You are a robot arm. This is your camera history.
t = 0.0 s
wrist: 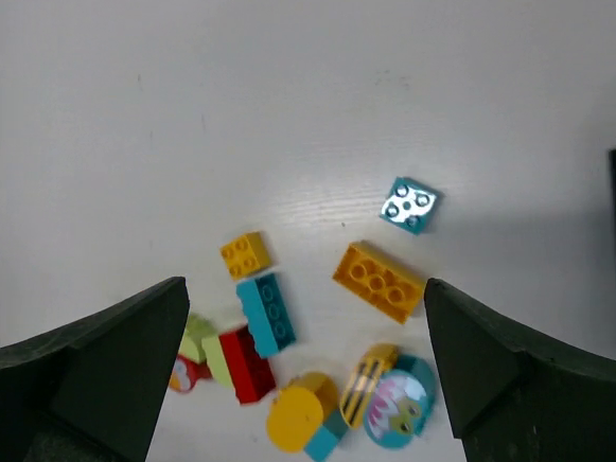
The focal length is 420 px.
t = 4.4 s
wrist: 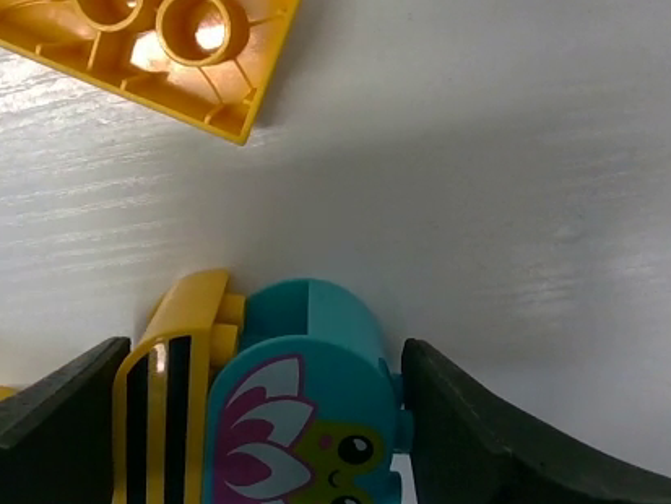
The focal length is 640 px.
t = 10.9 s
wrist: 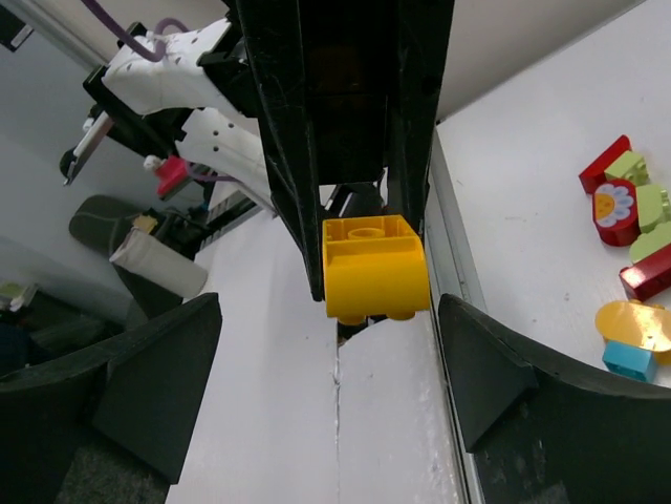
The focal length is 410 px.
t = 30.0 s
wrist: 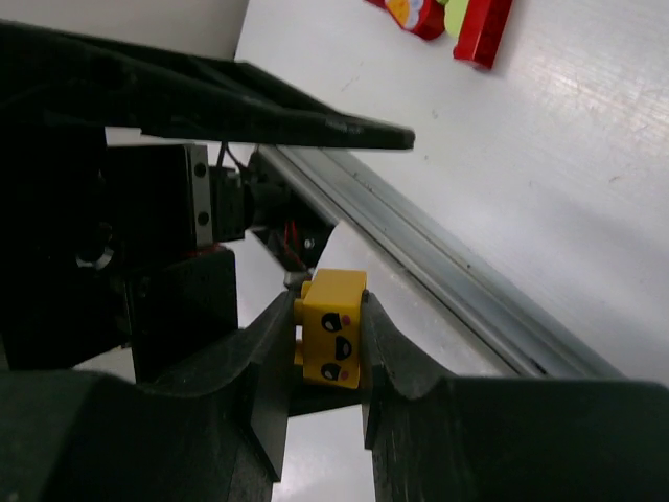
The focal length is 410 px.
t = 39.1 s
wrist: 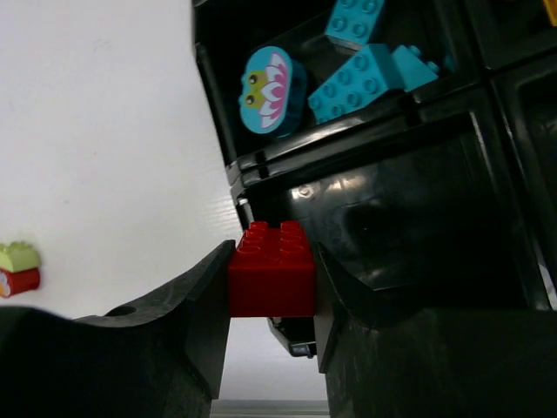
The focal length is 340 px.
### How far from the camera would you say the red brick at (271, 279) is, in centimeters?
12.3

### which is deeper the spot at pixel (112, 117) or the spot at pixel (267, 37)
spot at pixel (112, 117)

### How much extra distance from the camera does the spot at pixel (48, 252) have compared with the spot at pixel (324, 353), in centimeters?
32.5

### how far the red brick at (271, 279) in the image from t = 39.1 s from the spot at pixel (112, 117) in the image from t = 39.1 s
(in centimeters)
32.1

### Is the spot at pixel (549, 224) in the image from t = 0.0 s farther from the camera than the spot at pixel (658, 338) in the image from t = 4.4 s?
yes

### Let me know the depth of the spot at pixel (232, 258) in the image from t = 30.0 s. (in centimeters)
18.1

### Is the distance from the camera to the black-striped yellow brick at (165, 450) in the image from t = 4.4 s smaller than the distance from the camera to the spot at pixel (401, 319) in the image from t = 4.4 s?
yes

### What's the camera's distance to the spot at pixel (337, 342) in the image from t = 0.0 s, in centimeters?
34.1

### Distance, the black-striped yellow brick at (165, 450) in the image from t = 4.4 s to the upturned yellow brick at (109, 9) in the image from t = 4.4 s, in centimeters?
8.3

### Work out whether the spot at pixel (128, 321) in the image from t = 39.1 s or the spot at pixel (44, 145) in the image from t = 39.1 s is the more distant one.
spot at pixel (44, 145) in the image from t = 39.1 s

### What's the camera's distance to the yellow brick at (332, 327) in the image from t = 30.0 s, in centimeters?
13.1

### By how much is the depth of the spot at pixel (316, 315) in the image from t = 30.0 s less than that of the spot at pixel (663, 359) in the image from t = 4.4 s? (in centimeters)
2.6

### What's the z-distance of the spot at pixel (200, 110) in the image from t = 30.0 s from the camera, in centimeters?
10.7

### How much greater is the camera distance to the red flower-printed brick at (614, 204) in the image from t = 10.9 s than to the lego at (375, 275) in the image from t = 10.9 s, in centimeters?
28.3

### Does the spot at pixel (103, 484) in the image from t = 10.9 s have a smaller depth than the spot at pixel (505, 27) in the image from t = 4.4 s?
yes

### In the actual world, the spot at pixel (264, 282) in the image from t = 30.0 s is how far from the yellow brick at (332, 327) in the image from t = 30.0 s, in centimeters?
50.7

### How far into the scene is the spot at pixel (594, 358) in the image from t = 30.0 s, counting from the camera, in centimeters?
30.4

